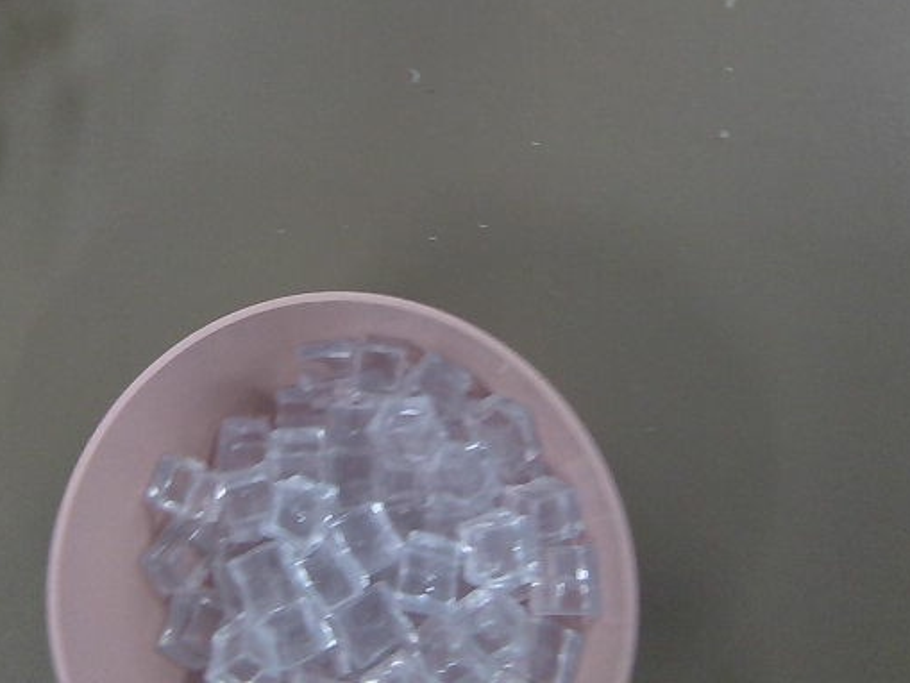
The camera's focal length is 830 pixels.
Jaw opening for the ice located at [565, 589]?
It measures about 2.3 centimeters.
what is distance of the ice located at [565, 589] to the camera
Maybe 30.4 centimeters.
